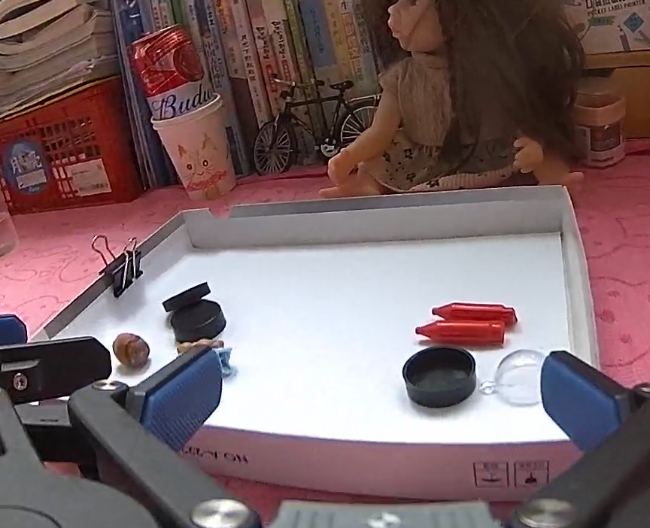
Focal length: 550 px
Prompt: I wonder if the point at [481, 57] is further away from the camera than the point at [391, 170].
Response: Nope.

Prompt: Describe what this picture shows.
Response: An open gripper faces a shallow white box holding small black, red, brown and clear items on a pink cloth, with a doll, a model bicycle, a paper cup with a can in it, and books behind.

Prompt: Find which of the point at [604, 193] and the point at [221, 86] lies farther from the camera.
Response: The point at [221, 86].

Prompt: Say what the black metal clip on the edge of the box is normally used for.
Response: Holding sheets of paper together

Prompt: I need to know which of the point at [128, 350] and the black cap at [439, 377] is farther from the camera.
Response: The point at [128, 350].

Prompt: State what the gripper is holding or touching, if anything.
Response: The gripper is open and isn't holding anything.

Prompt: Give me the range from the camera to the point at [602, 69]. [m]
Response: 0.443 metres.

